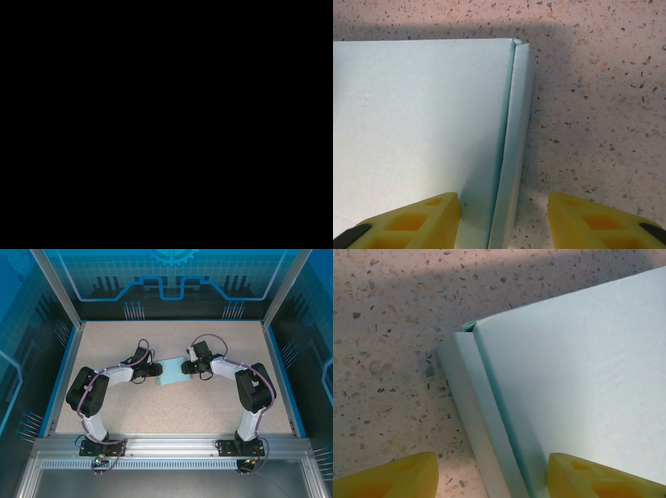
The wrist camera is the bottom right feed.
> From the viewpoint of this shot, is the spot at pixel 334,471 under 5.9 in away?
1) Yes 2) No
1)
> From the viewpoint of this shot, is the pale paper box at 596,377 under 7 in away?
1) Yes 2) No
1)
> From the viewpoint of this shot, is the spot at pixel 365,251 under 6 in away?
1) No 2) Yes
2)
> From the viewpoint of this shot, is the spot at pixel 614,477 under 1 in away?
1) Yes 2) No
2)
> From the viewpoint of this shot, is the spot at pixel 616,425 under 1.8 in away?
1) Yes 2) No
2)
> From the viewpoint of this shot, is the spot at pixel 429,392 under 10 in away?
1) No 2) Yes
2)
